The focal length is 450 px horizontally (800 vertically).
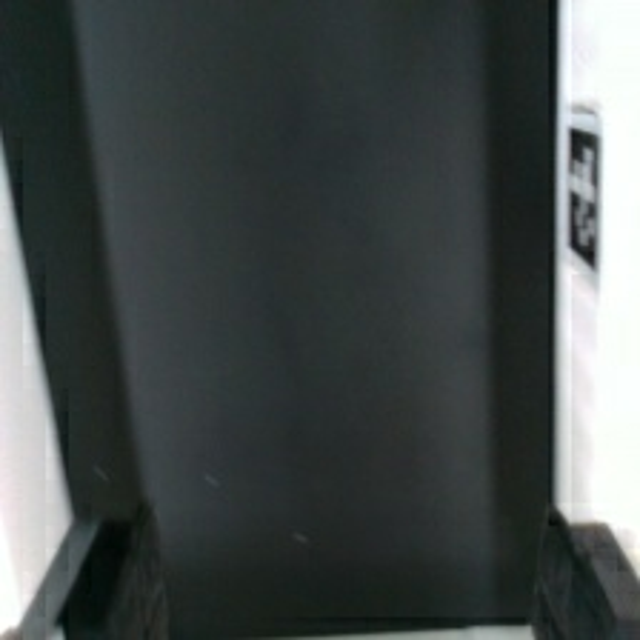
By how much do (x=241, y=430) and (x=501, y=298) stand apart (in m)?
0.097

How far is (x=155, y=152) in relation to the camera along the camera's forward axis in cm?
15.8

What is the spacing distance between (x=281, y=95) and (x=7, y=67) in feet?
0.321

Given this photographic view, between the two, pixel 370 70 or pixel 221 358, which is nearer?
pixel 370 70

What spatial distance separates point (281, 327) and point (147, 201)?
54mm

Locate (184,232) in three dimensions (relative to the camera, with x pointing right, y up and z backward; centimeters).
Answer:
(-5.0, 1.7, -16.2)

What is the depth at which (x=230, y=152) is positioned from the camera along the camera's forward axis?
0.509ft

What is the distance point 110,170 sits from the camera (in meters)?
0.161

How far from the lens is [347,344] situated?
0.161 meters

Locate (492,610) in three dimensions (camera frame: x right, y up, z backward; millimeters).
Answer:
(63, -63, -171)

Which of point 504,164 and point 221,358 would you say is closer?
point 504,164

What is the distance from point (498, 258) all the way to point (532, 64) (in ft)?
0.116

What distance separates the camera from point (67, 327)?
15.8 centimetres

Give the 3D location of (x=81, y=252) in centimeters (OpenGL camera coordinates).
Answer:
(-8.5, 1.2, -15.8)

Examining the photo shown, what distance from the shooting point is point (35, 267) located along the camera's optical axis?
0.157 m

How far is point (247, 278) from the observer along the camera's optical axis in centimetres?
16.2

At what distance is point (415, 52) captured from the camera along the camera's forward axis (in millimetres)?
144

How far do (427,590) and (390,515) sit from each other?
22 millimetres

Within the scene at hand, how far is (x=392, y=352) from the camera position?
16.0 cm
